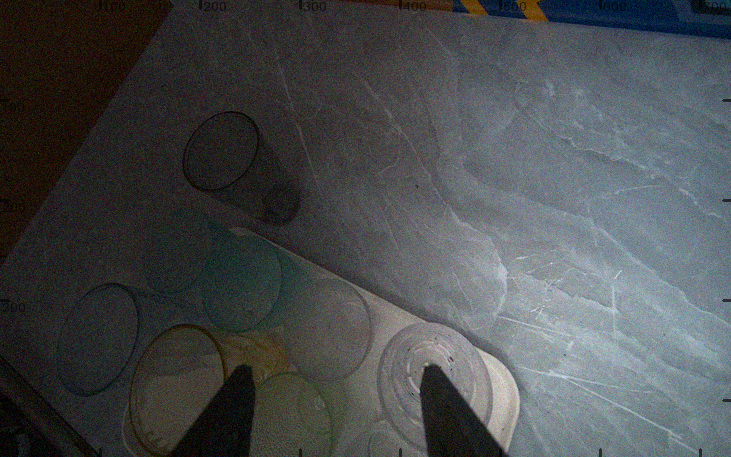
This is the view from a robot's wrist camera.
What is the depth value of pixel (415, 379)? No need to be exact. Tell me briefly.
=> Close to 247 mm.
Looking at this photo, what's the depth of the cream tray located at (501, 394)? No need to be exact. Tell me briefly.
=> Roughly 308 mm.
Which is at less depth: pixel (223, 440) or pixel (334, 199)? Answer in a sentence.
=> Pixel (223, 440) is closest.
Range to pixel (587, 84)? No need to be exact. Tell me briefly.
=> 385 mm from the camera.
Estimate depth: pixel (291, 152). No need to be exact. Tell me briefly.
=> 430 mm or so.
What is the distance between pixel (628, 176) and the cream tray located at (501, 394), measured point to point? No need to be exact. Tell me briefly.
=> Best guess: 259 mm.
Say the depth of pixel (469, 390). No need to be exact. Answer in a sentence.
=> I'd say 239 mm.
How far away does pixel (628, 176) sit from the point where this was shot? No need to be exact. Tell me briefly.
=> Estimated at 349 mm.
